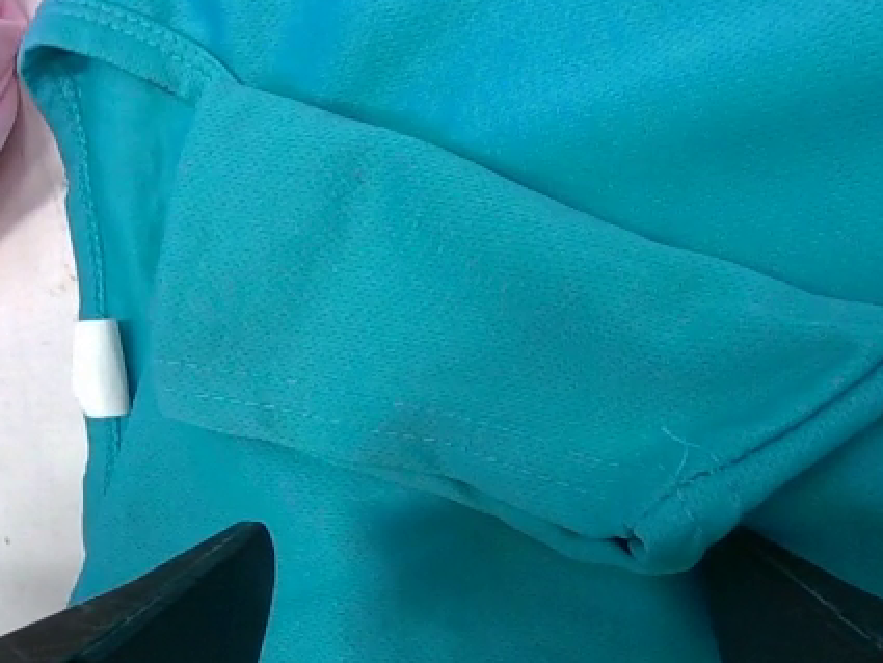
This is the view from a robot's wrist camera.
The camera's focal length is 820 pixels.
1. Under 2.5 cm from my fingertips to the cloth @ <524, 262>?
no
